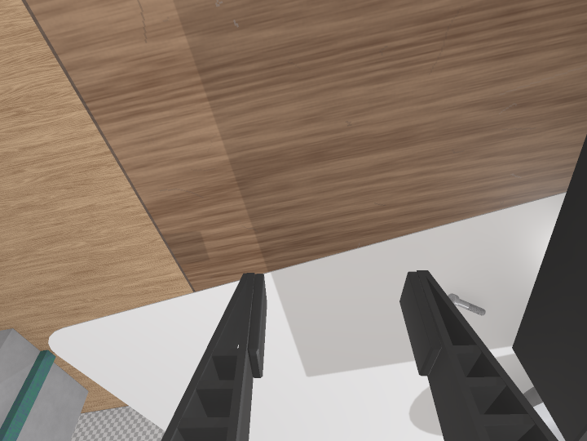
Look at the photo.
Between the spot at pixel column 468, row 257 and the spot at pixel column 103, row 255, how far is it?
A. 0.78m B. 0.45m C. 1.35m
C.
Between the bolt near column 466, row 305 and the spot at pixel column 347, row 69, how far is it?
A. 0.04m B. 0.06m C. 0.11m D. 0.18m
C.
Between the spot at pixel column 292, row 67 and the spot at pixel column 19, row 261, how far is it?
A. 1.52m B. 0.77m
A.
